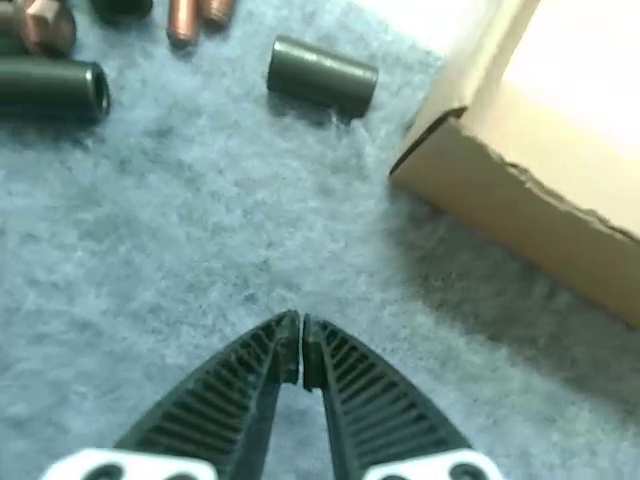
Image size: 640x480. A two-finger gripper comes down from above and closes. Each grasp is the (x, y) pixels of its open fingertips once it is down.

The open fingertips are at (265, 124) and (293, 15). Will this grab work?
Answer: Yes

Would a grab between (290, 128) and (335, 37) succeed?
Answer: Yes

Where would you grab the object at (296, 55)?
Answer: [[297, 139], [333, 23]]

